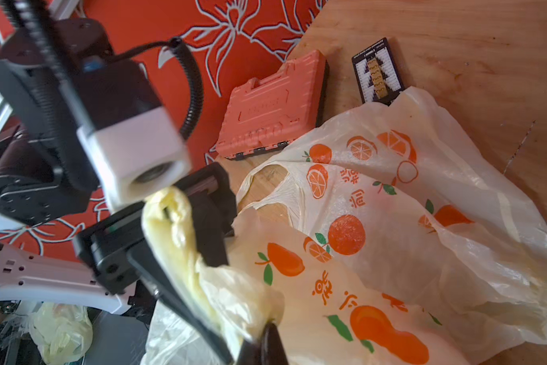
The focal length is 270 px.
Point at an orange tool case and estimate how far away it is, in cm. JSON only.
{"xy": [274, 106], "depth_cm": 57.3}
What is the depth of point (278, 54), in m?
0.769
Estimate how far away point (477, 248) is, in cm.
26.7
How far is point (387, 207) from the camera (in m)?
0.357
